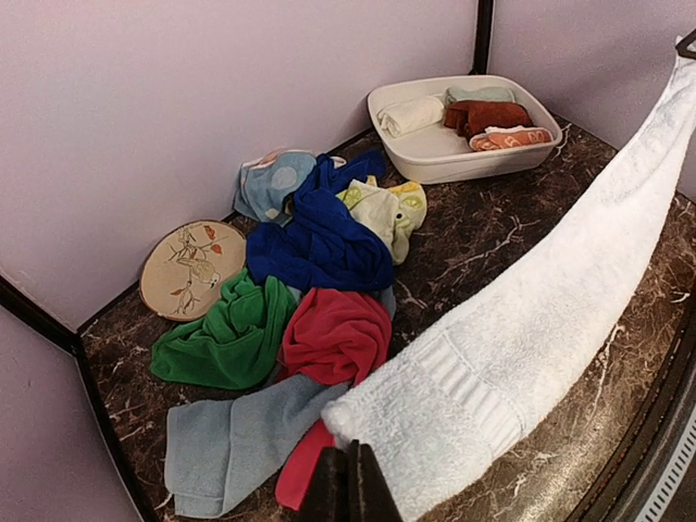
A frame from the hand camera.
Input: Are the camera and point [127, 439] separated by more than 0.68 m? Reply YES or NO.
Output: NO
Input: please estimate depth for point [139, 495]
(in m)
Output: Depth: 0.398 m.
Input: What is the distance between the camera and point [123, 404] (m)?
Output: Approximately 0.474 m.
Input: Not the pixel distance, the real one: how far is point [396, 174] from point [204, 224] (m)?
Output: I'd say 0.360 m.
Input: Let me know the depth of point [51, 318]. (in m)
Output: 0.530 m from the camera.
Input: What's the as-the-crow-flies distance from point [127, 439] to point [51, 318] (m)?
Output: ~0.277 m
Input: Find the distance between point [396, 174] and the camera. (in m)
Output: It's about 0.677 m away.
